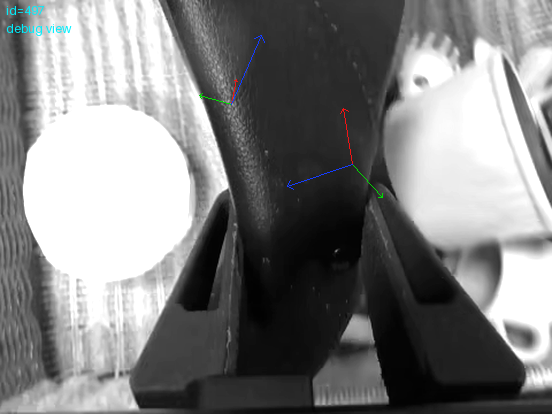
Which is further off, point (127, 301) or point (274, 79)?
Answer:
Point (127, 301).
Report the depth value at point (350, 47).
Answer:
8.6 cm.
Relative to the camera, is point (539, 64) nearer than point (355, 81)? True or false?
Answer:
False.
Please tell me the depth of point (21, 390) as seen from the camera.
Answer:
22.3 cm.
